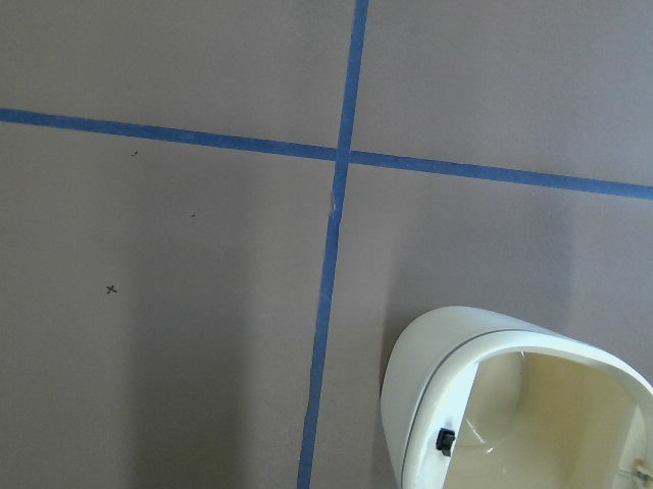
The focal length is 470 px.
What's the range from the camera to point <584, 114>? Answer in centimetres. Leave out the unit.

37.8

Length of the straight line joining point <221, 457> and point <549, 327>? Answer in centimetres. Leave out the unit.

28.5

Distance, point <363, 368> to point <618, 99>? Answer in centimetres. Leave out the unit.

29.9

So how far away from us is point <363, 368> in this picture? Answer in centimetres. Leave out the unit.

38.0

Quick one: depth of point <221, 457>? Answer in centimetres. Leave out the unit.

37.8

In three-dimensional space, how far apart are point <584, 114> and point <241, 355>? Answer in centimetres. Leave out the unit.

33.5

